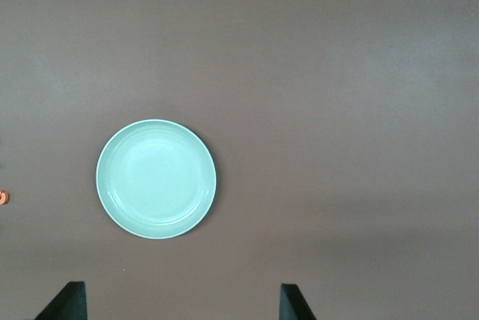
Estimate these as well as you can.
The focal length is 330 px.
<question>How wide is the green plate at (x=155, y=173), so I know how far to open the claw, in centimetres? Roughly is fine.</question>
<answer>Around 20 cm.</answer>
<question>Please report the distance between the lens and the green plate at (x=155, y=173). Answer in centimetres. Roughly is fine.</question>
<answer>Around 56 cm.</answer>
